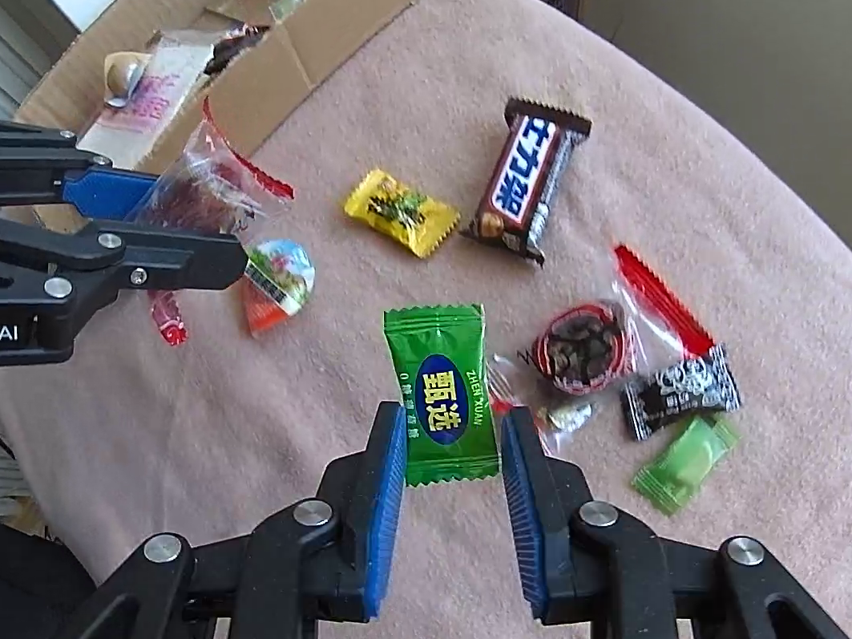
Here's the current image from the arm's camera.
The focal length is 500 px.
Operator: Does the yellow candy near [400, 210] measure less than 0.013 metres from side to side?
Robot: No.
Operator: Depth-wise, which is further back, the pale green candy near [684, 462] or the yellow candy near [400, 210]? Answer in a sentence.
Robot: Of the pair the pale green candy near [684, 462] and the yellow candy near [400, 210], the one farther out is the yellow candy.
Operator: Please report the distance between the lens and the small orange-and-blue snack pouch. I need it in meters. Answer in a sentence.
Robot: From the lens, the small orange-and-blue snack pouch is about 0.207 metres away.
Operator: Tell me how far into the scene the black candy near [680, 393] sits, measured from the camera. I need it in meters. Answer in a sentence.
Robot: From where the picture was taken, the black candy near [680, 393] is about 0.178 metres away.
